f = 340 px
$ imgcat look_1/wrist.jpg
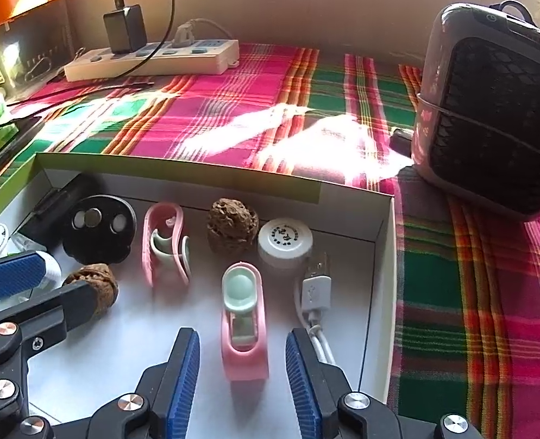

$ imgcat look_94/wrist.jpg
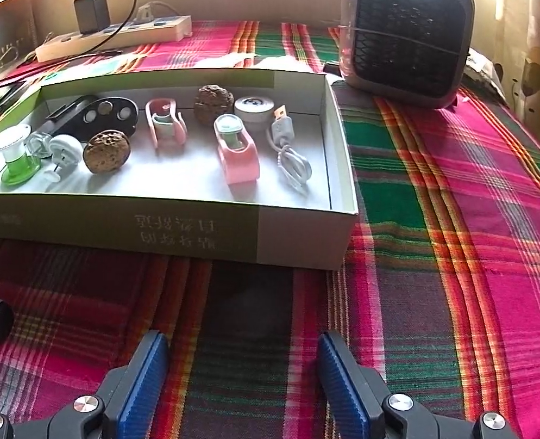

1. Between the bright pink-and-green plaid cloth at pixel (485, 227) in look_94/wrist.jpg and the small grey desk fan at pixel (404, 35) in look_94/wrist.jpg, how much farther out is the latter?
about 6 cm
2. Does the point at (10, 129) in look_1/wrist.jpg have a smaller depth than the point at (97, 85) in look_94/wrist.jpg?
no
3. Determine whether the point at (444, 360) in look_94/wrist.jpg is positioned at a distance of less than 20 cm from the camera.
yes
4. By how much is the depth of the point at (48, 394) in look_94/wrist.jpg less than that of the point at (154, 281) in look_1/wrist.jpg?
6 cm
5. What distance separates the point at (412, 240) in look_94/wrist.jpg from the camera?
about 17 cm
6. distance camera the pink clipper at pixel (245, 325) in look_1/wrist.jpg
about 13 cm
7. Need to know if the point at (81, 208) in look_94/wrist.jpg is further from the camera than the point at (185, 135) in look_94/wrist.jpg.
no
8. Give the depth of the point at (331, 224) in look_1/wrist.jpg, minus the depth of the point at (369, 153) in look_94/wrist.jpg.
-4 cm
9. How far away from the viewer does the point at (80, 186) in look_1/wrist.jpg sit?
about 19 cm
